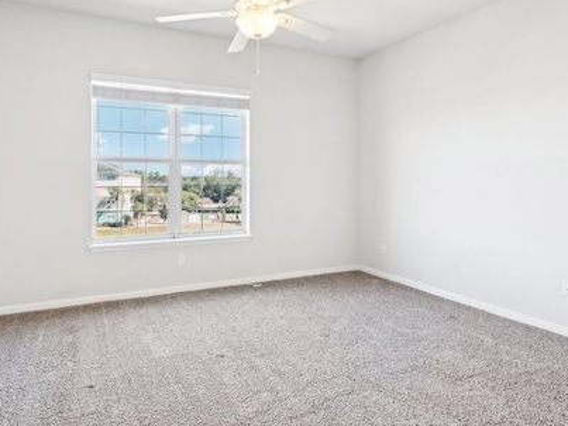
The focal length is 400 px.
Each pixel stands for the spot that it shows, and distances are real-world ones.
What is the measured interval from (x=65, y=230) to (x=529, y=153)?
4133 mm

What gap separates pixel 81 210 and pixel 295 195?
7.97ft

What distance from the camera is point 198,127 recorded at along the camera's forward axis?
432 cm

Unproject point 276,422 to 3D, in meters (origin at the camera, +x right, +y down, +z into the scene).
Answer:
(-0.05, 1.03, 2.07)

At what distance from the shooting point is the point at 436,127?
435cm

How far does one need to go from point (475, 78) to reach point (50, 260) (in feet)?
14.2

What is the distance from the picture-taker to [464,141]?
160 inches

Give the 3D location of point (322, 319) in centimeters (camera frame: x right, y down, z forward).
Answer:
(31, 91, 358)

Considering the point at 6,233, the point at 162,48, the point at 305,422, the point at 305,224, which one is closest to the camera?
the point at 305,422

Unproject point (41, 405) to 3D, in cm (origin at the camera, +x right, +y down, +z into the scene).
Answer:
(-131, 103, 208)

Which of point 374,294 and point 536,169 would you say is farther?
point 374,294

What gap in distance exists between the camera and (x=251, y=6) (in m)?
2.20

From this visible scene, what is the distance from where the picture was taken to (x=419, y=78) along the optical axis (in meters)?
4.47

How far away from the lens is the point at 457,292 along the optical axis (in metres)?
4.25

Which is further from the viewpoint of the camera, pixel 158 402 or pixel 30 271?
pixel 30 271

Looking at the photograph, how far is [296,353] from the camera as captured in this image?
2891 millimetres

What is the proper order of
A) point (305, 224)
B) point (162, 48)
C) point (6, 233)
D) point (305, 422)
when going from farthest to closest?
point (305, 224)
point (162, 48)
point (6, 233)
point (305, 422)

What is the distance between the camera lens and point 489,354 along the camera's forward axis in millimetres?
3013

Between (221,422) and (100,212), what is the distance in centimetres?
257

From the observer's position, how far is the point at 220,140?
4461 mm

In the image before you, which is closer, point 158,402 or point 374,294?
point 158,402

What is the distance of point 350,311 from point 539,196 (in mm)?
1826

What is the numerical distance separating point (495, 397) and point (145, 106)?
3.70 metres
